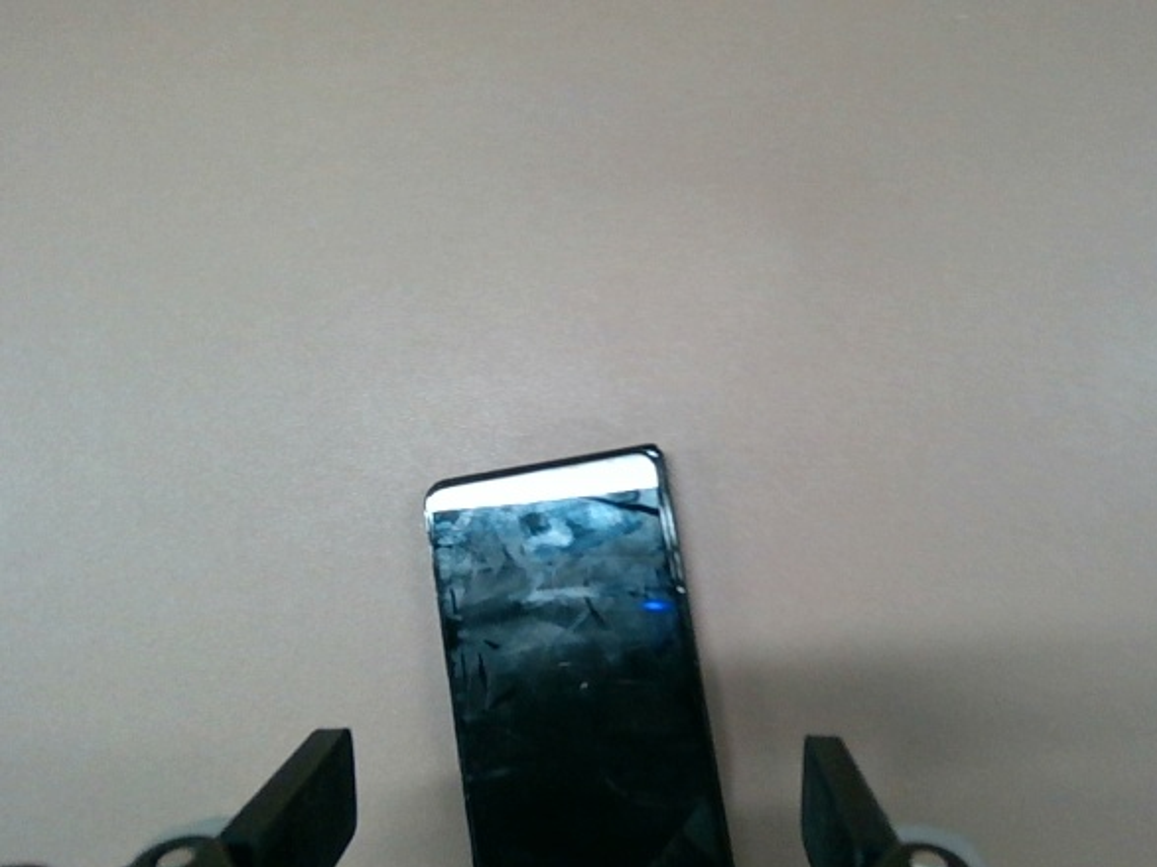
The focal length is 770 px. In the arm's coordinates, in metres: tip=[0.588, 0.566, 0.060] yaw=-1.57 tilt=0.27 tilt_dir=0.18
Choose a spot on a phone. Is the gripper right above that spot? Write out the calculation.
Phone: at (588, 769)
Where the gripper would land: (604, 716)
Gap right in the image: about -0.005 m
Gap up in the image: about -0.014 m
Image right, in the arm's axes = (cos(yaw), sin(yaw)) = (cos(-1.57), sin(-1.57)) = (0.001, -1.000)
Image up, in the arm's axes = (-sin(yaw), cos(yaw)) = (1.000, 0.001)
Move = gap right * image right + gap up * image up = -0.005 * (0.001, -1.000) + (-0.014) * (1.000, 0.001) = (-0.014, 0.005) m
Target = tip + move = (0.588, 0.566) + (-0.014, 0.005) = (0.574, 0.571) m
Length of the move = sqrt((-0.014)^2 + 0.005^2) = 0.015 m
Lined up (within 0.02 m)? 0.015 < 0.02, so yes
